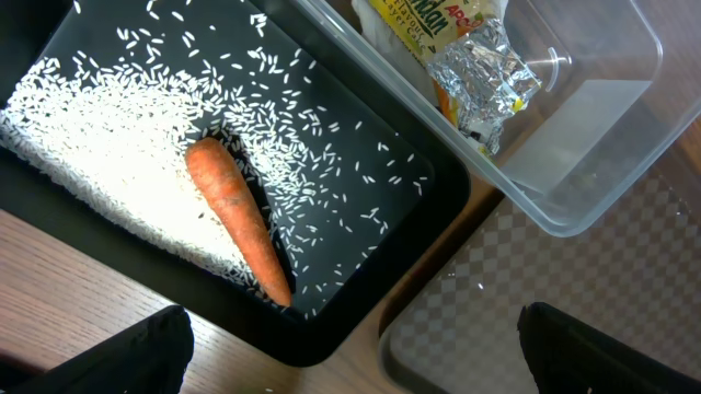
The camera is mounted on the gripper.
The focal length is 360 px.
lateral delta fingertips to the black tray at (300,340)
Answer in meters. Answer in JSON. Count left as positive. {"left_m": 0.041}
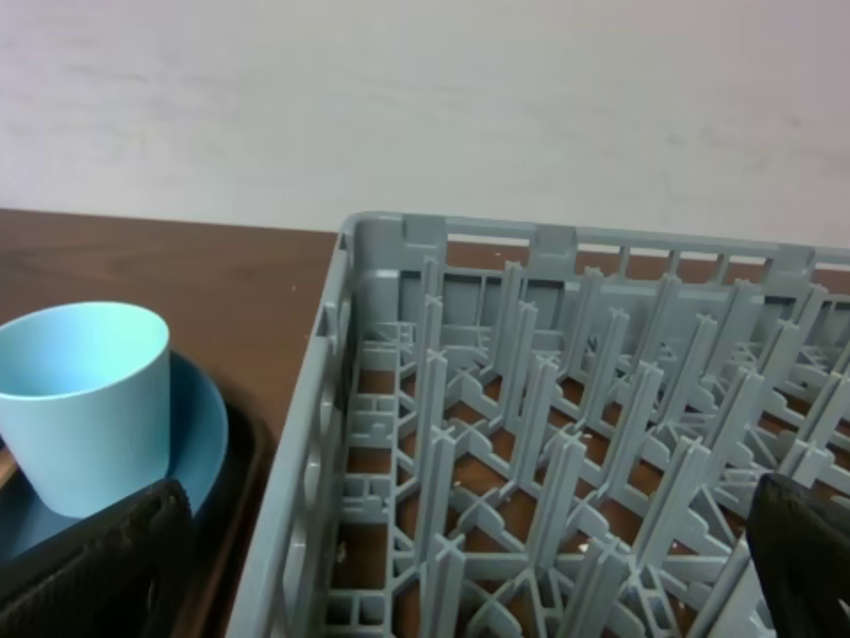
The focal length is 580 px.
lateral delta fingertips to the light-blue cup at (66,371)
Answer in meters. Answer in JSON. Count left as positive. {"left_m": 0.192}
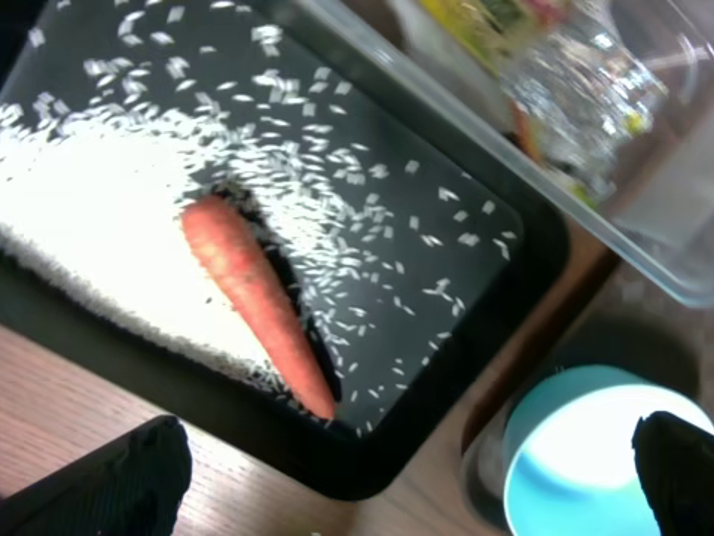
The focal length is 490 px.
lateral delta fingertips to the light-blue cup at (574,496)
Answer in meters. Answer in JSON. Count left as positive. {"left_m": -0.106}
